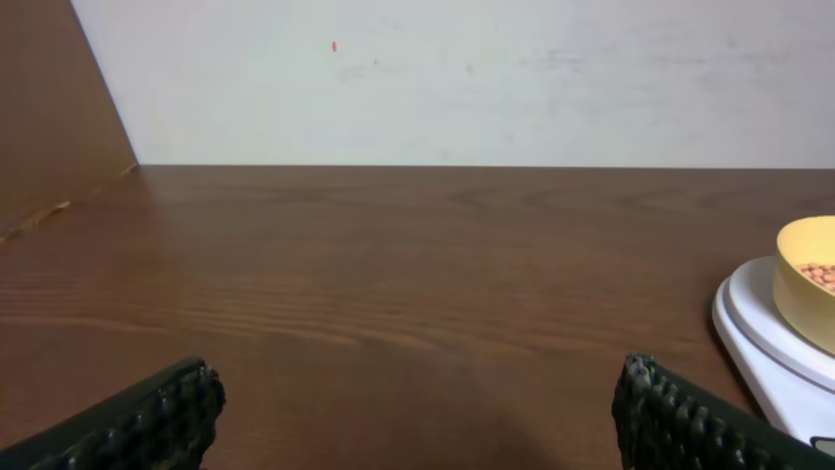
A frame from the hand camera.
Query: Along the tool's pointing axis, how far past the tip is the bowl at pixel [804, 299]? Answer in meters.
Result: 0.144m
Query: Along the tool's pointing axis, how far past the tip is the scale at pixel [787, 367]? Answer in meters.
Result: 0.122m
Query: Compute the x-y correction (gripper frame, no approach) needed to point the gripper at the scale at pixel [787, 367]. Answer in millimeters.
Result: 222mm right / 111mm down
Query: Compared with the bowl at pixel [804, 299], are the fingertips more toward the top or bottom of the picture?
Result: bottom
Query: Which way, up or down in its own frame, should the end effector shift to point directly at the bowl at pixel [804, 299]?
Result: down
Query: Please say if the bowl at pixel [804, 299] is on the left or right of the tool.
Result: right
